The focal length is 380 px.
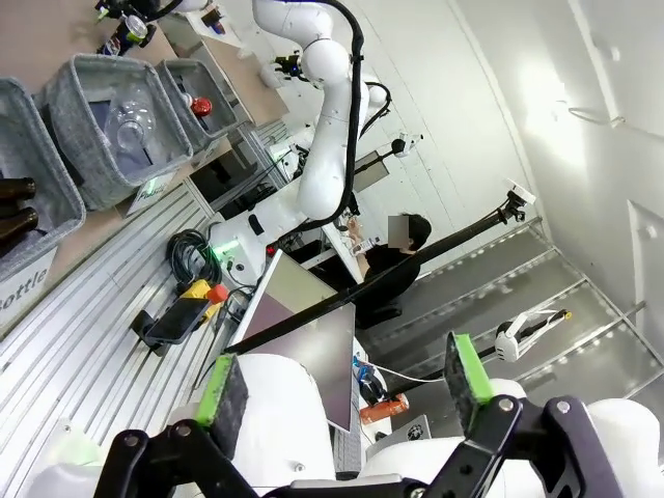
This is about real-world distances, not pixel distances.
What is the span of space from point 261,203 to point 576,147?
2.298 metres

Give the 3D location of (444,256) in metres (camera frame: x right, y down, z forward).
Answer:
(1.187, 0.017, 3.813)

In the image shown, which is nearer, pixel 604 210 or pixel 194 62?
pixel 194 62

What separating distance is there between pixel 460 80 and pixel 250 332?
3068 mm

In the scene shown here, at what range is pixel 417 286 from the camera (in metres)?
3.845

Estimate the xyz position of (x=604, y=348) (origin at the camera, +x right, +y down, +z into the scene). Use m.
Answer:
(1.971, 0.670, 2.145)

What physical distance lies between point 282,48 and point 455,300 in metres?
2.826

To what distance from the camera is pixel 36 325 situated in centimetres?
43.1

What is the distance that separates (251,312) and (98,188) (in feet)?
1.927

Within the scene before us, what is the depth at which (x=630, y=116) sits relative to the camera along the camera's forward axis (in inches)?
55.28

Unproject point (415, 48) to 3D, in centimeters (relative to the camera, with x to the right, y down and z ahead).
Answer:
(74.4, -182.1, 290.9)

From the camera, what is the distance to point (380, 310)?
2.579 meters

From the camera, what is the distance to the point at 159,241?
2.639 feet

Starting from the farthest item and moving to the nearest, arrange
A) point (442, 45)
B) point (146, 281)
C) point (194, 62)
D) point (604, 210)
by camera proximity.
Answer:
point (442, 45) > point (604, 210) > point (194, 62) > point (146, 281)

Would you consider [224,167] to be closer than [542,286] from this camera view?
Yes

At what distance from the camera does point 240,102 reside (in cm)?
169.2

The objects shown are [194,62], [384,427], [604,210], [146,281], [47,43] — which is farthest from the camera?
[604,210]

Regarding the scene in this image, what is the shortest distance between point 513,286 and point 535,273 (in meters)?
0.262

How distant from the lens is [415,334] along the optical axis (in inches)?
132.18

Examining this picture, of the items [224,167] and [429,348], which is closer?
[224,167]

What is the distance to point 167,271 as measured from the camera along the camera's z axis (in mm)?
786

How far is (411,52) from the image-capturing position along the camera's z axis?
9.617 ft

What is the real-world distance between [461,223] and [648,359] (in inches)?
88.68
